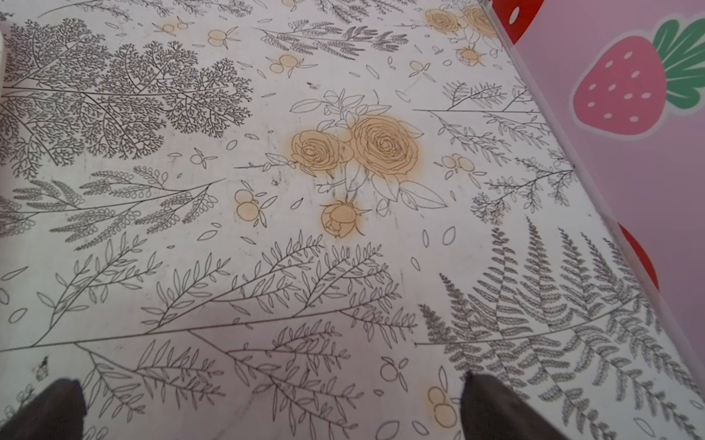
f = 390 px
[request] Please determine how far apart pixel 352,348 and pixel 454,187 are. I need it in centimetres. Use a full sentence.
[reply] The straight-line distance between pixel 352,348 and pixel 454,187 is 10.8 centimetres.
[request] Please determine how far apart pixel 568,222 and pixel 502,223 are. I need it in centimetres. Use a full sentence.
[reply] The straight-line distance between pixel 568,222 and pixel 502,223 is 4.4 centimetres.
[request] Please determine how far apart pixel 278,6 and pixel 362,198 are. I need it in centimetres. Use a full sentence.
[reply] The straight-line distance between pixel 278,6 and pixel 362,198 is 15.6 centimetres.
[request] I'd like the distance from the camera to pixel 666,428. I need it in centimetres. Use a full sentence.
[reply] Pixel 666,428 appears at a camera distance of 20.4 centimetres.
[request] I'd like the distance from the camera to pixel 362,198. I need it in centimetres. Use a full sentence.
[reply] Looking through the camera, pixel 362,198 is about 20.9 centimetres away.
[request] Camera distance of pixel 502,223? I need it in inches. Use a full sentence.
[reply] From the viewpoint of this photo, pixel 502,223 is 9.2 inches away.
